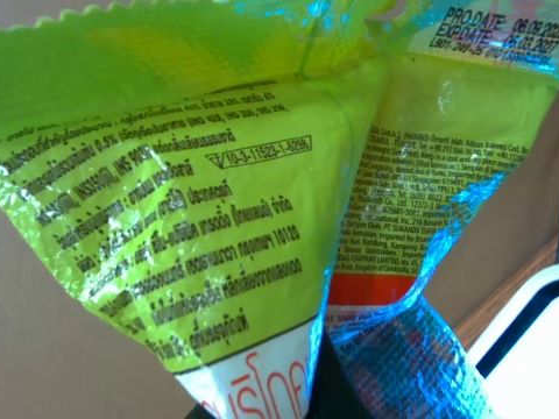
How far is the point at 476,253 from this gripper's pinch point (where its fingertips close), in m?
0.227

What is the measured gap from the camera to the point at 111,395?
0.330m

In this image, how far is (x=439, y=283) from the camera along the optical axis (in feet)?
0.933

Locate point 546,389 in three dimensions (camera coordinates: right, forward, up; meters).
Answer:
(0.108, 0.149, -0.073)

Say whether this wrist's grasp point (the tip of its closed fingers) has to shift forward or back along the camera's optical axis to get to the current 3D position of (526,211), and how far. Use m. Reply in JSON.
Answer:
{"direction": "forward", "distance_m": 0.160}

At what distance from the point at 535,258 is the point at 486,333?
12.8cm

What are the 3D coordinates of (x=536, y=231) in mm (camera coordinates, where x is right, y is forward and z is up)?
(182, 263, -15)

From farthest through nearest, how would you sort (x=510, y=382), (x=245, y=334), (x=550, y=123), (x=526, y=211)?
(x=526, y=211) > (x=550, y=123) > (x=510, y=382) > (x=245, y=334)

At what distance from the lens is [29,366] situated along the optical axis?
0.307 metres

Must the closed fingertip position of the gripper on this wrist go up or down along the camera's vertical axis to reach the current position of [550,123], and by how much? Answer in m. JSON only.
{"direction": "up", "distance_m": 0.086}

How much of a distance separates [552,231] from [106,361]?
0.356 m

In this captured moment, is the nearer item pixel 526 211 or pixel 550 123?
pixel 550 123

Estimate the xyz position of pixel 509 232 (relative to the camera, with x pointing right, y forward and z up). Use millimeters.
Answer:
(163, 263, -16)

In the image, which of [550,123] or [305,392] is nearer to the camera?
[305,392]

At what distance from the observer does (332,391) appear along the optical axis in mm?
61

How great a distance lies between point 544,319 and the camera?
160 mm

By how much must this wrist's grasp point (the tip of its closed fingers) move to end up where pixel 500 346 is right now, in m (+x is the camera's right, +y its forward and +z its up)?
(0.102, 0.077, -0.029)

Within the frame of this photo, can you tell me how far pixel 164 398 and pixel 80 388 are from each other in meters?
0.071

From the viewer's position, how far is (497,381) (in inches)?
6.54

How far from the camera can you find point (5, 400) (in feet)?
1.071

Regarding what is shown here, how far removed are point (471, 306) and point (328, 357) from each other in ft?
0.883

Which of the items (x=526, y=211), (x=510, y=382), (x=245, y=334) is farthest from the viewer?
(x=526, y=211)

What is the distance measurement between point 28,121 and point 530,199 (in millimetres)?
283

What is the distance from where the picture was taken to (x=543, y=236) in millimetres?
265

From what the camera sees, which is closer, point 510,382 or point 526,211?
point 510,382

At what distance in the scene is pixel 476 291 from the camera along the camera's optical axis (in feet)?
0.947

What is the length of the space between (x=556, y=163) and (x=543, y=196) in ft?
0.077
